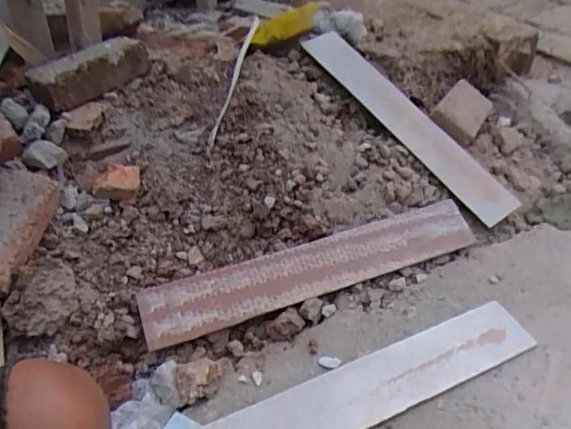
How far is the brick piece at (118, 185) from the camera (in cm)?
84.3
